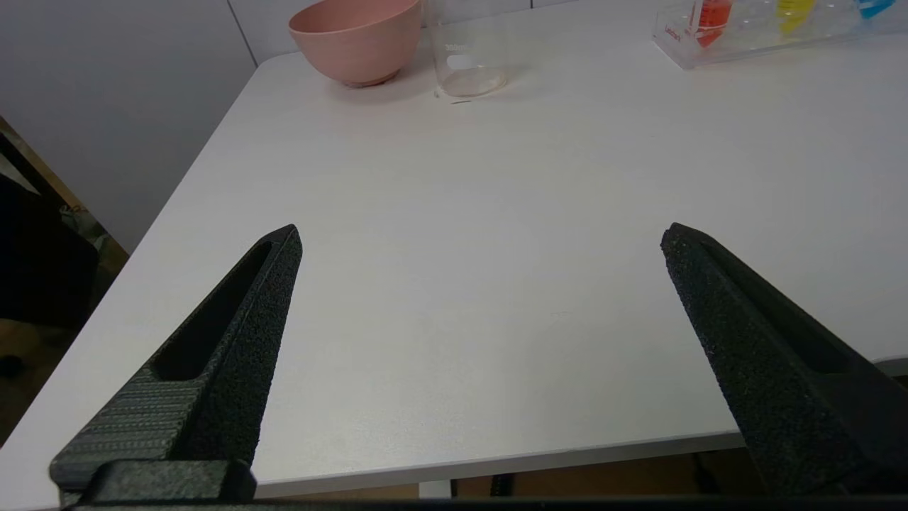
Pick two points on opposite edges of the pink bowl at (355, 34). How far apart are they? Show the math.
True span ≈ 12.6 cm
Edges: (296, 43), (417, 43)
Span in the image = 417 − 296 = 121 px
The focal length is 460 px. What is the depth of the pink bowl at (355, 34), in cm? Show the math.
Distance from the camera = focal length × true span / span in the image = 460 × 12.6 / 121 = 47.9 cm
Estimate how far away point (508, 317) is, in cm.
26.6
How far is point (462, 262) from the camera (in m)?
0.301
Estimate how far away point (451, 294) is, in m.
0.285
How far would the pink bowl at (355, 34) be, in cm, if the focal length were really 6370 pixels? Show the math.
Distance from the camera = focal length × true span / span in the image = 6370 × 12.6 / 121 = 663.3 cm
